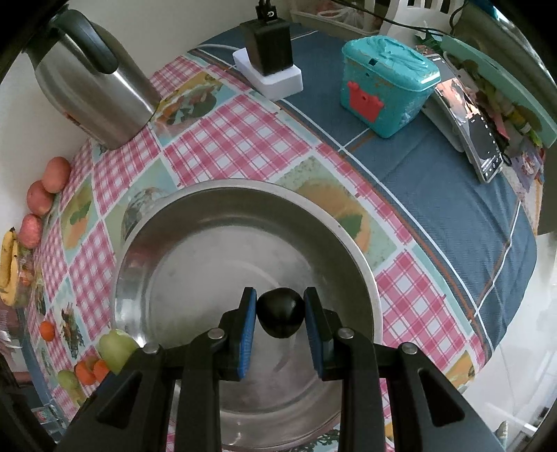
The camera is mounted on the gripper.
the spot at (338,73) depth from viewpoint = 20.4 cm
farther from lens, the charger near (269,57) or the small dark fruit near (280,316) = the charger
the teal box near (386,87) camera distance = 11.9 cm
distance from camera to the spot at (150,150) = 21.2 cm
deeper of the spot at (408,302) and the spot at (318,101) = the spot at (318,101)
